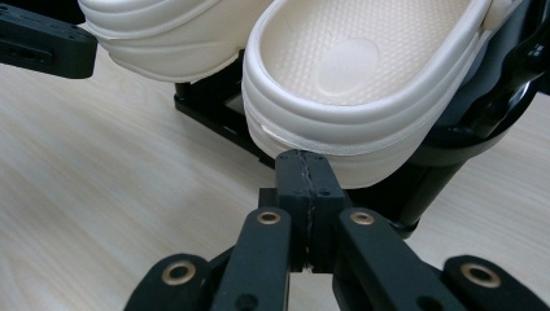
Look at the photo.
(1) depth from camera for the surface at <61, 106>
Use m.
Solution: approx. 0.301 metres
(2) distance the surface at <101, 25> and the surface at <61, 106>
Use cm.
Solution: approx. 21.4 centimetres
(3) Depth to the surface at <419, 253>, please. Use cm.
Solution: approx. 21.6 centimetres
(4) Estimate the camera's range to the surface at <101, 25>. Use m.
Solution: approx. 0.141 metres
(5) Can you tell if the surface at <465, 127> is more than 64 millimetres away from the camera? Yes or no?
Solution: yes
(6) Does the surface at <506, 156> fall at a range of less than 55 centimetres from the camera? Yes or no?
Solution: yes
